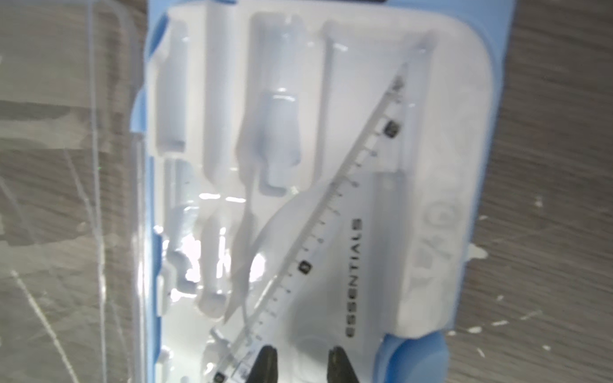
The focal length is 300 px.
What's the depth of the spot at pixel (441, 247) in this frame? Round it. 8 centimeters.
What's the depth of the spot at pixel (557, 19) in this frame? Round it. 9 centimeters.
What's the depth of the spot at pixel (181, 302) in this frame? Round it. 10 centimeters.
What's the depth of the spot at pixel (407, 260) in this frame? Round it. 9 centimeters.
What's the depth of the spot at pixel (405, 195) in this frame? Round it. 8 centimeters.
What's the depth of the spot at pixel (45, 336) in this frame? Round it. 13 centimeters.
